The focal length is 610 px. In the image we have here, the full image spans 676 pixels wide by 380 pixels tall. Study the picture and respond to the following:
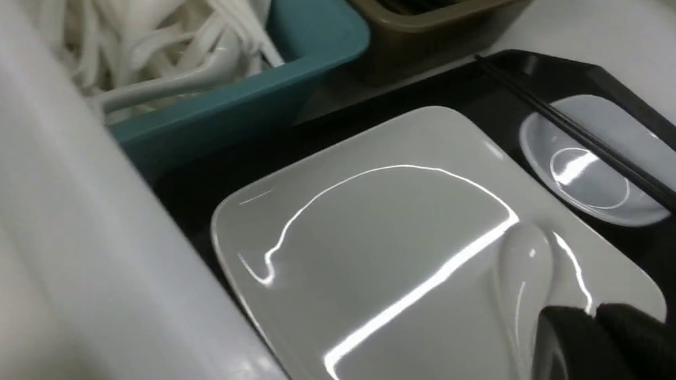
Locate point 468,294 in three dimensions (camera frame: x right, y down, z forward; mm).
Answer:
(89, 71, 415)

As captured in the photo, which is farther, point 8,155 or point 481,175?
point 481,175

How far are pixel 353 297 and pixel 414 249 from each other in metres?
0.06

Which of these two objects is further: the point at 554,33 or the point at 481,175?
the point at 554,33

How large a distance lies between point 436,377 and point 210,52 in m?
0.27

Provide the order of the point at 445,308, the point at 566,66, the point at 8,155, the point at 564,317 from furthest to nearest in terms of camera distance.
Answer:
the point at 566,66, the point at 445,308, the point at 8,155, the point at 564,317

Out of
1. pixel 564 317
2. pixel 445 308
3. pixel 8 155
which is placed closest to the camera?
pixel 564 317

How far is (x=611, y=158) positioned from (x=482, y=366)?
22.3 centimetres

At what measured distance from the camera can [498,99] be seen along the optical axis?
56.3 cm

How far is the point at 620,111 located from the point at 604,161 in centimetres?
6.6

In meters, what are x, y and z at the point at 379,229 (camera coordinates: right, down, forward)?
(0.030, 0.028, 0.434)

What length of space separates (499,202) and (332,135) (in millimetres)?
139

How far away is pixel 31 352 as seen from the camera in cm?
33.4

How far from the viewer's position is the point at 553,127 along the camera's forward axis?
1.725 ft

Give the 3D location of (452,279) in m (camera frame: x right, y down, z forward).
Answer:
(0.079, 0.062, 0.419)

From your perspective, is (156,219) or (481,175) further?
(481,175)

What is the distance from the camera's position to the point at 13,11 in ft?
0.94

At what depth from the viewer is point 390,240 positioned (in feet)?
1.41

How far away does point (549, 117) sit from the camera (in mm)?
518

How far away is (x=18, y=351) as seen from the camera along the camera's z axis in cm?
33.4

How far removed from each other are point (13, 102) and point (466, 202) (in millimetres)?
309

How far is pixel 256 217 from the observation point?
1.338 ft

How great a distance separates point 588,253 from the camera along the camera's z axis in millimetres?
441
